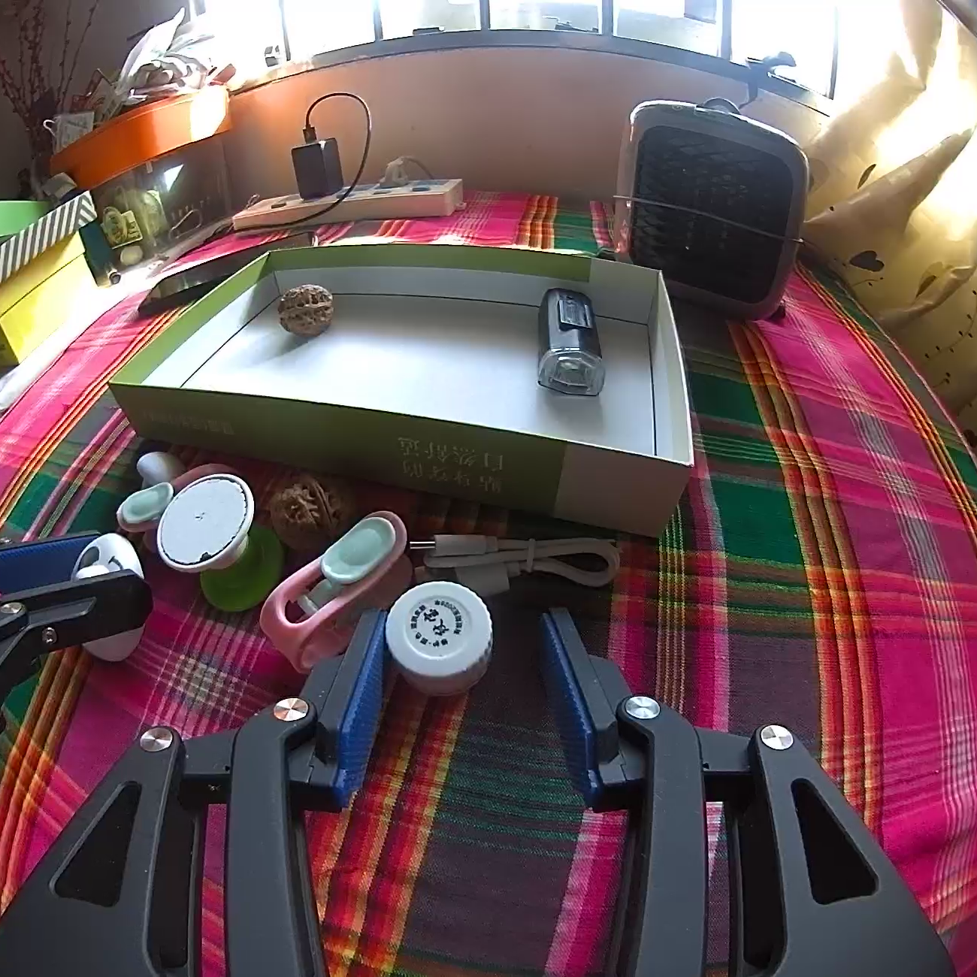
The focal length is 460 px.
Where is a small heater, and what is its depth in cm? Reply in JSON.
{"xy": [712, 188], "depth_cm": 18.7}
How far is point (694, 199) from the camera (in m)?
0.197
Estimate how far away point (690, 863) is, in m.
0.041
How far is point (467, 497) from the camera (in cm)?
15.3
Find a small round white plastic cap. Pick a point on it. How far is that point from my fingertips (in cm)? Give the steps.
Where the fingertips would meet: at (464, 631), depth ≈ 12.9 cm
Small round white plastic cap: at (440, 629), depth ≈ 11.1 cm
Ahead = object depth − fingertip depth = 11.1 − 12.9 = -1.8 cm
Right of the fingertips ≈ -0.6 cm
Down from the fingertips ≈ -0.6 cm
Distance = √(ahead² + right² + down²) = √((-1.8)² + (-0.6)² + (-0.6)²) = 2.0 cm
